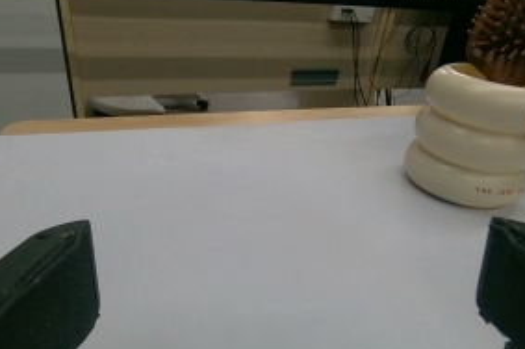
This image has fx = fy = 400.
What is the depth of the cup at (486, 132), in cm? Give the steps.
Real size ~ 9.4 cm
Edge pixels: (467, 205), (500, 85)
Apparent size = sqrt((500 - 467)**2 + (205 - 85)**2) = 124 px
Distance = focal length * real size / apparent size = 400 * 9.4 / 124 = 30.3 cm
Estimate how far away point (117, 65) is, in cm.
134.1
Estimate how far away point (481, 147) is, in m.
0.30
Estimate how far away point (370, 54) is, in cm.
161.7
